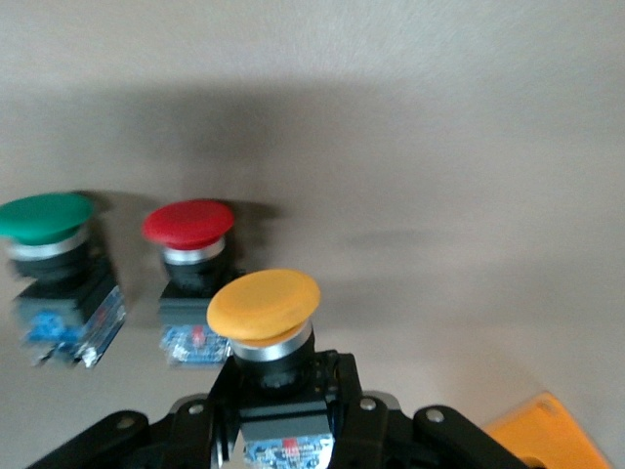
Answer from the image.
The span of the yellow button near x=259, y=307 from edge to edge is 39 mm.
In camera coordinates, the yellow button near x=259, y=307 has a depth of 125 mm.
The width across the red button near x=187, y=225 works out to 39 mm.
